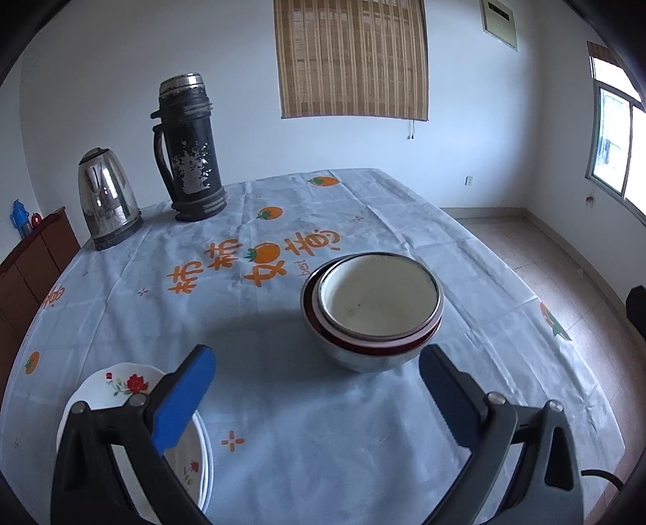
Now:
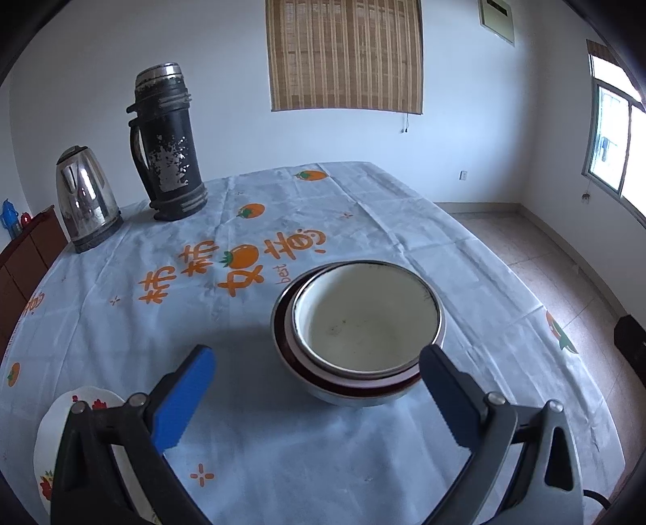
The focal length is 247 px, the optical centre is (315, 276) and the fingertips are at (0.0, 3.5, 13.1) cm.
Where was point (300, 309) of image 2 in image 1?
[325, 289]
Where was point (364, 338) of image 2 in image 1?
[377, 318]
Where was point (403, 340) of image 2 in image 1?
[410, 317]
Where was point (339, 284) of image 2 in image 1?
[356, 271]
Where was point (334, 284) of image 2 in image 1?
[352, 271]
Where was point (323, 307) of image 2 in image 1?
[343, 290]
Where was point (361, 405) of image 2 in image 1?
[377, 368]
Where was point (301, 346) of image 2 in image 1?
[327, 317]
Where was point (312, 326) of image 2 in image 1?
[333, 306]
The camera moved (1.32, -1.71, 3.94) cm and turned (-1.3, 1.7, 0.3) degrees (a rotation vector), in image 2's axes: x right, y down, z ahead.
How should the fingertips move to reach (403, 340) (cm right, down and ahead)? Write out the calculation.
In image 1: (410, 317)
Lens distortion: small
Without the rotation = (410, 317) rotated by (1.3, -1.7, -0.3) degrees = (402, 310)
Parallax in y = 310 - 340 = -30 px
Pixels from centre = 310 - 276 = 34 px
Depth = (focal length × move down - pixels from centre × move ahead) / parallax = (247 × (-1.71) - 34 × 3.94) / (-30) = (-422.37 - 133.96) / (-30) = -556.33 / (-30) = 18.5 cm
Right of the camera ≈ 7.1 cm
Down from the camera ≈ 5.1 cm
From the fingertips = (right, down, depth) - fingertips = (7.1, 5.1, 18.5) - (0.0, 3.5, 13.1) = (7.1, 1.6, 5.4) cm
Would closing now pinch that exact spot? no
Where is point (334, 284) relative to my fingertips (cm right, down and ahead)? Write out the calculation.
In image 1: (352, 271)
Lens distortion: small
Without the rotation = (352, 271) rotated by (1.3, -1.7, -0.3) degrees = (345, 265)
Parallax in y = 265 - 284 = -19 px
Pixels from centre = 265 - 276 = -11 px
Depth = (focal length × move down - pixels from centre × move ahead) / parallax = (247 × (-1.71) - (-11) × 3.94) / (-19) = (-422.37 - (-43.34)) / (-19) = -379.03 / (-19) = 19.9 cm
Right of the camera = (x - centre x) × depth / focal length = (334 - 315) × 19.9 / 247 = 1.5 cm
Down from the camera = (y - centre y) × depth / focal length = (284 - 276) × 19.9 / 247 = 0.6 cm
From the fingertips = (right, down, depth) - fingertips = (1.5, 0.6, 19.9) - (0.0, 3.5, 13.1) = (1.5, -2.9, 6.8) cm
Would closing now pinch that exact spot? no
